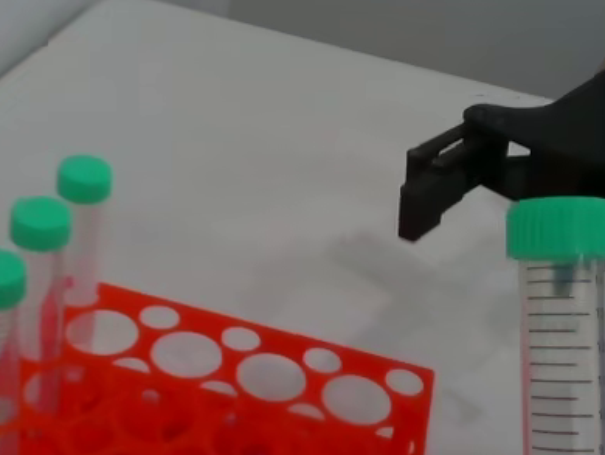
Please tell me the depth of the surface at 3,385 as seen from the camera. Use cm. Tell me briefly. In camera coordinates, the surface at 3,385 has a depth of 33.6 centimetres.
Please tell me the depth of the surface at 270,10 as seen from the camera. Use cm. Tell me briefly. In camera coordinates, the surface at 270,10 has a depth of 110.6 centimetres.
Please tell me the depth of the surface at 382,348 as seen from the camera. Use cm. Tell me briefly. In camera coordinates, the surface at 382,348 has a depth of 50.4 centimetres.
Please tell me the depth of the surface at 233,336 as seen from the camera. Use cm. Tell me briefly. In camera coordinates, the surface at 233,336 has a depth of 44.9 centimetres.
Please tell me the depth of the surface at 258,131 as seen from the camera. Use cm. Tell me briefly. In camera coordinates, the surface at 258,131 has a depth of 68.3 centimetres.
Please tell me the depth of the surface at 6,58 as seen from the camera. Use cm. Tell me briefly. In camera coordinates, the surface at 6,58 has a depth of 71.9 centimetres.
